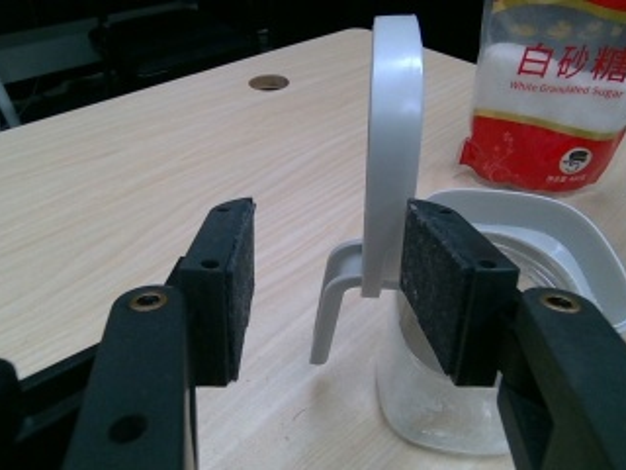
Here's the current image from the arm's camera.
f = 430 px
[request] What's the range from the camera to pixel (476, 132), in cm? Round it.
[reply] 34 cm from the camera.
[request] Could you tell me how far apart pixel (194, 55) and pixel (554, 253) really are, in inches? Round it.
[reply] roughly 47 in
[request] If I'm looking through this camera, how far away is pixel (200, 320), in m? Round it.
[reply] I'd estimate 0.08 m.
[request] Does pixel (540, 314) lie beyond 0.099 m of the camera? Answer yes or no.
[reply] No
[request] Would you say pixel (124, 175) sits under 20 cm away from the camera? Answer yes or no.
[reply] No
